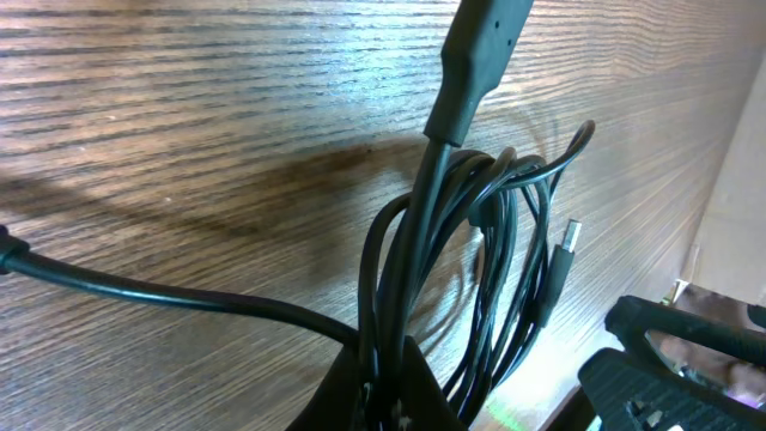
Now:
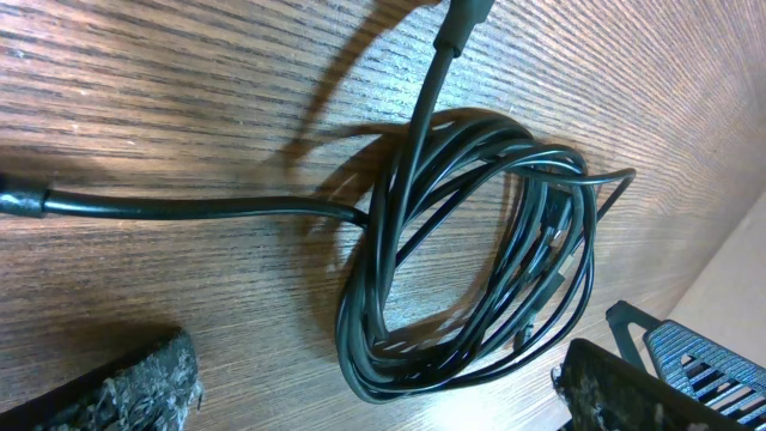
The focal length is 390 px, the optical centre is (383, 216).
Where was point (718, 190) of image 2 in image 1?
[711, 25]
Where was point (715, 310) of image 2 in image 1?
[764, 163]
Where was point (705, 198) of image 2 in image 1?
[694, 39]
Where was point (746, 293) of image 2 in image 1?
out of view
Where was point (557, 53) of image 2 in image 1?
out of view
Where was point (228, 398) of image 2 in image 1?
out of view
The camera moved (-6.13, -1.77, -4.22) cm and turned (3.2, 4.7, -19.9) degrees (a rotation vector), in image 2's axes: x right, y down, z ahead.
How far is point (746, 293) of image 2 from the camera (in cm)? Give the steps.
Same point in image 1: out of view, so can't triangulate
Depth by eye ≈ 62.8 cm
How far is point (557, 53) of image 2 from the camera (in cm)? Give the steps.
Same point in image 1: out of view, so can't triangulate
Depth by eye ≈ 12.6 cm
